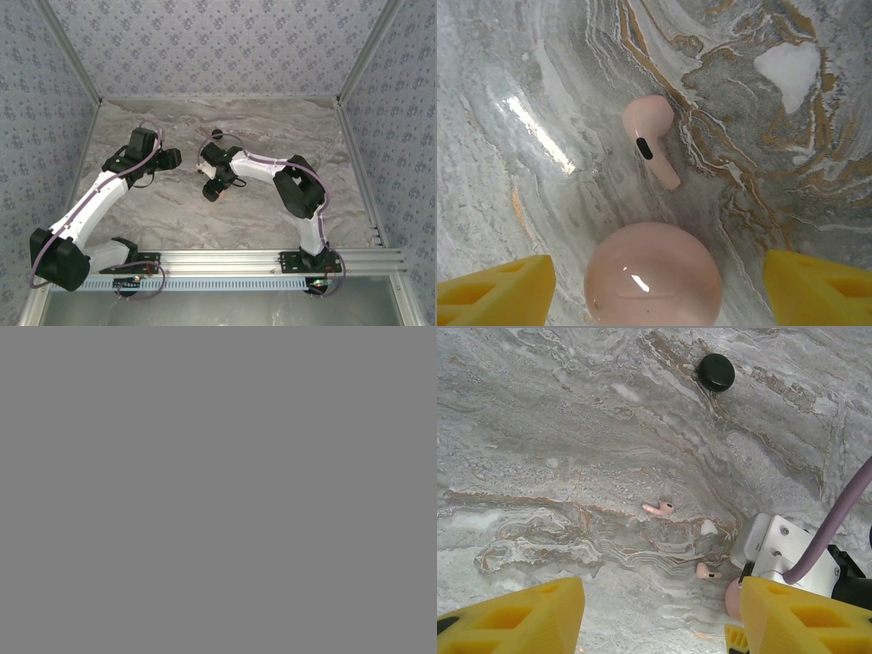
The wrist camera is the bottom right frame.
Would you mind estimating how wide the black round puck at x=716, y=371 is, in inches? 1.9 in
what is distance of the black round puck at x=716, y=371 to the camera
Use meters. 0.327 m
